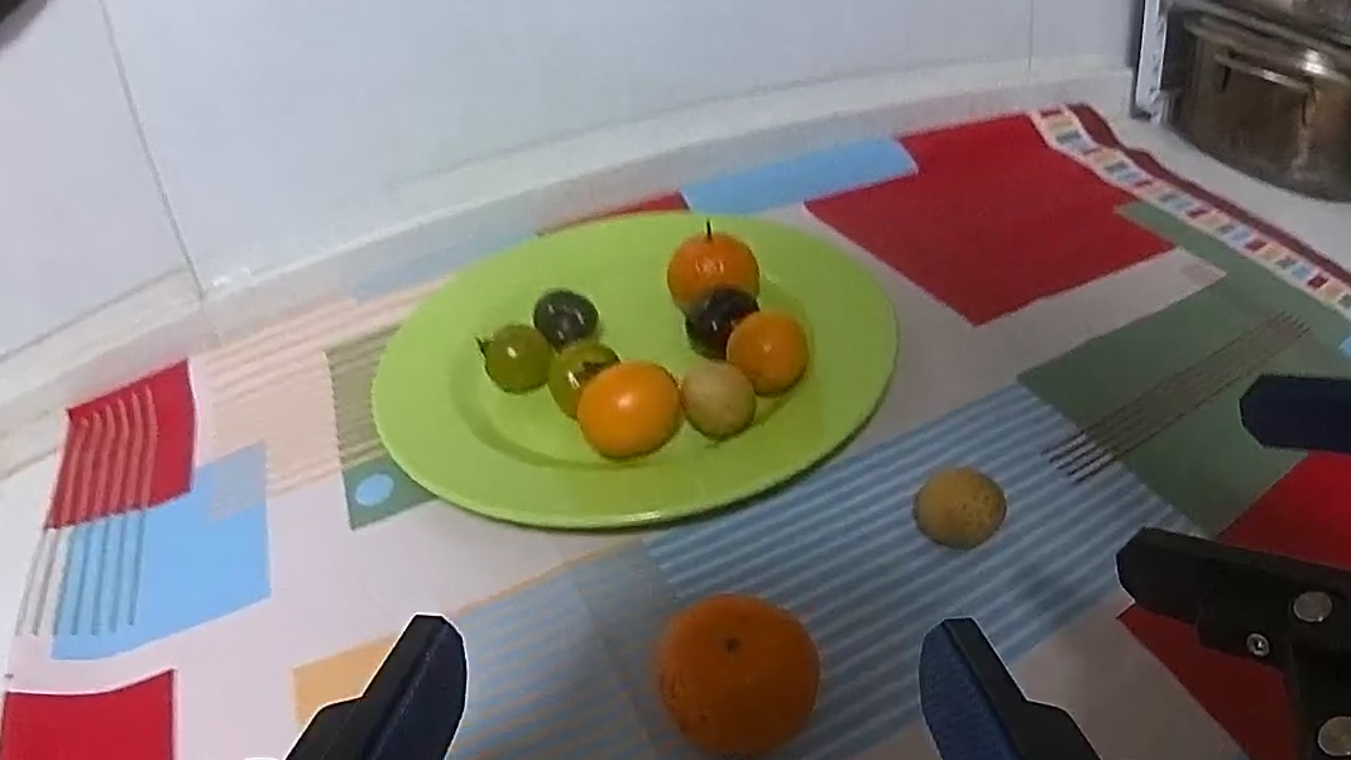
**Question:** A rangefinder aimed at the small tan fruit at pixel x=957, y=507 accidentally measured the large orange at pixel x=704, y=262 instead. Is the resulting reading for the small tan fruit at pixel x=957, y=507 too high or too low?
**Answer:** too high

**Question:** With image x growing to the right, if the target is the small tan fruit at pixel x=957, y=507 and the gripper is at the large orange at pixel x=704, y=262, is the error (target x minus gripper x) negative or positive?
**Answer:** positive

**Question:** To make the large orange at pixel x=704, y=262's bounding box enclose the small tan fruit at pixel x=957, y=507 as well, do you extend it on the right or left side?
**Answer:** right

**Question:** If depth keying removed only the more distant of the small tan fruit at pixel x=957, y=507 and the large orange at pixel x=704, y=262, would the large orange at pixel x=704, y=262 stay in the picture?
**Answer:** no

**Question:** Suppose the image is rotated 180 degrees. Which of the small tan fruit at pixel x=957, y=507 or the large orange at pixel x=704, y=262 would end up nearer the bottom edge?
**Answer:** the large orange

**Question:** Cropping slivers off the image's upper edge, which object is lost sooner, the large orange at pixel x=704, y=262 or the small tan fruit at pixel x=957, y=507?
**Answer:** the large orange

